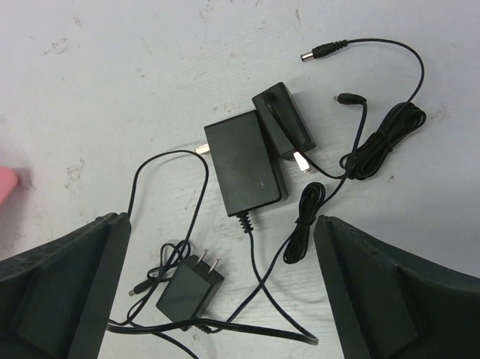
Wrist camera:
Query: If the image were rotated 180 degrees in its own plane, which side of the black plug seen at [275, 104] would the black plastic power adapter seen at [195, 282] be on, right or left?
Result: Right.
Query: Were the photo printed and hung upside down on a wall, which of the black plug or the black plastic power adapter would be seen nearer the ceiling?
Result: The black plastic power adapter.
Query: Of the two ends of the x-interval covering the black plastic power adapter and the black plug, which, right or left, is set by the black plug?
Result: Right.
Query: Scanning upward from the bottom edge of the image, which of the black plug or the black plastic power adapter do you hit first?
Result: The black plastic power adapter.
